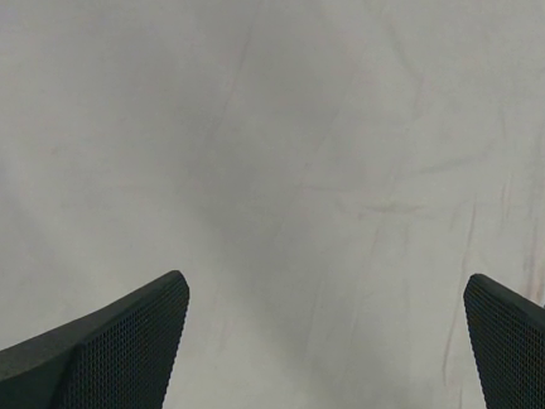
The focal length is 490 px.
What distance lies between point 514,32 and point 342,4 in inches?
5.63

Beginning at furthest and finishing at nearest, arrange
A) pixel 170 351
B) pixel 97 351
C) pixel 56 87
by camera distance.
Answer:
pixel 56 87 → pixel 170 351 → pixel 97 351

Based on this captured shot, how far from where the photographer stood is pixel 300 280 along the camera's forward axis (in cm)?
38.6

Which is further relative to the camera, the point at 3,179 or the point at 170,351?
the point at 3,179

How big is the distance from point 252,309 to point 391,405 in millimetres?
143

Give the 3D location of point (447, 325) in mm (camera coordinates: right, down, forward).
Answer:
(146, 101, 395)

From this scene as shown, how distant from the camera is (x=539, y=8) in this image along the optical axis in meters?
0.382

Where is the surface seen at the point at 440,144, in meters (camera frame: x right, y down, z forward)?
(0.136, -0.048, 0.385)

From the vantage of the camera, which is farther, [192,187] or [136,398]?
[192,187]

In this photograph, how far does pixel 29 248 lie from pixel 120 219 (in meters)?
0.066

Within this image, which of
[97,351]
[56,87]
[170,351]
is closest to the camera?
[97,351]

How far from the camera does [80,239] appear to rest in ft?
1.228

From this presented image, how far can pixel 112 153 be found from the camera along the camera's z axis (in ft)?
1.220

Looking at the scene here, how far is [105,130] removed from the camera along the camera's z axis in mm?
371

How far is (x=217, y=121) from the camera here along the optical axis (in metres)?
0.375

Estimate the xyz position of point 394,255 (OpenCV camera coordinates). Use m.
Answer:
(0.099, 0.041, 0.389)

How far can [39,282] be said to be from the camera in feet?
1.228

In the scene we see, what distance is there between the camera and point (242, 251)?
38.2 centimetres

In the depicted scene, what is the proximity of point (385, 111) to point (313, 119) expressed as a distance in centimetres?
5.7

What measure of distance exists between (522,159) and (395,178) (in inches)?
4.40

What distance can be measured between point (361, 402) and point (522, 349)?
12.70 inches

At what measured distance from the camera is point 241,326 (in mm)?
385

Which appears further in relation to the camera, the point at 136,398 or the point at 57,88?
the point at 57,88
